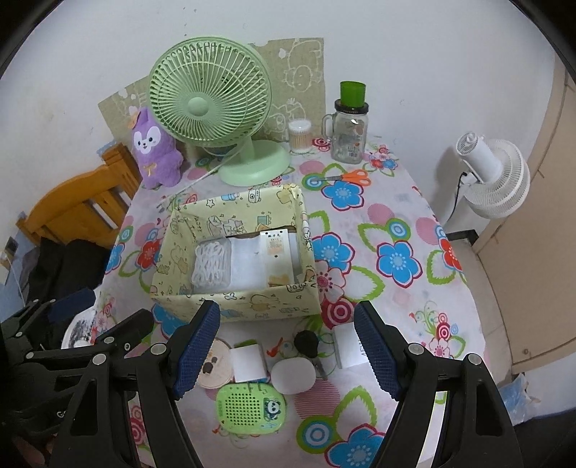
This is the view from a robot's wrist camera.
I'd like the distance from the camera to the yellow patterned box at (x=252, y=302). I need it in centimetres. About 23.1 centimetres.
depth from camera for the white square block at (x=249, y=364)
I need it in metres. About 0.248 metres.
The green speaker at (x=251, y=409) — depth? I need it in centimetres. About 22.8 centimetres.
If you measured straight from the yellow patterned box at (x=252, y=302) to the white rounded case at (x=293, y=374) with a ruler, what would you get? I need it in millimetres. About 109 millimetres.
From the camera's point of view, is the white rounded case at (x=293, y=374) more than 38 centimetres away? No.
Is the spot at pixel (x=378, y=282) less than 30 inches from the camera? Yes.
